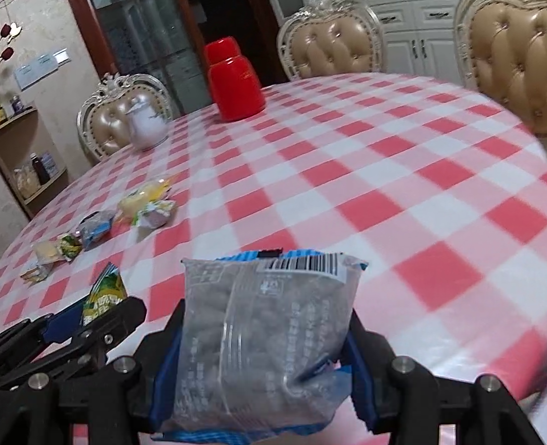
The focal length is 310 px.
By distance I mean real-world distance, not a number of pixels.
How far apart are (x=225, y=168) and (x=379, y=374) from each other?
482 millimetres

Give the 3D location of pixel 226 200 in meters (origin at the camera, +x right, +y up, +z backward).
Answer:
(-0.064, 0.030, -0.417)

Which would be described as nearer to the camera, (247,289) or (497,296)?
(247,289)

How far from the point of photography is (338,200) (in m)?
0.332

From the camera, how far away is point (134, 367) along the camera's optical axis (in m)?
0.072

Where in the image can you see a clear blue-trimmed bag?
(266,346)

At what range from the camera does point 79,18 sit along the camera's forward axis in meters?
1.184

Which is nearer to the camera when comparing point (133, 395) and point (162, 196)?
point (133, 395)

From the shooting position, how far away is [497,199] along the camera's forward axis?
0.248 meters

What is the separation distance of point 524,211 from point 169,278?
369 mm

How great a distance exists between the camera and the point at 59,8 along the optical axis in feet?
3.514

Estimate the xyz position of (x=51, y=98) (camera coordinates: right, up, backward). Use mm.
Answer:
(-1155, 656, -1206)

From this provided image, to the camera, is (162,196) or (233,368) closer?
(233,368)

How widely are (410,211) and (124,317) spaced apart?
26.0 cm

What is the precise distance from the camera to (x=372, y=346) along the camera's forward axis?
0.291 ft

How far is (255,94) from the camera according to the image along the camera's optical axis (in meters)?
0.775

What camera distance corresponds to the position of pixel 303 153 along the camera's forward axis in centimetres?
47.3

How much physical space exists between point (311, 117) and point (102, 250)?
0.475 meters
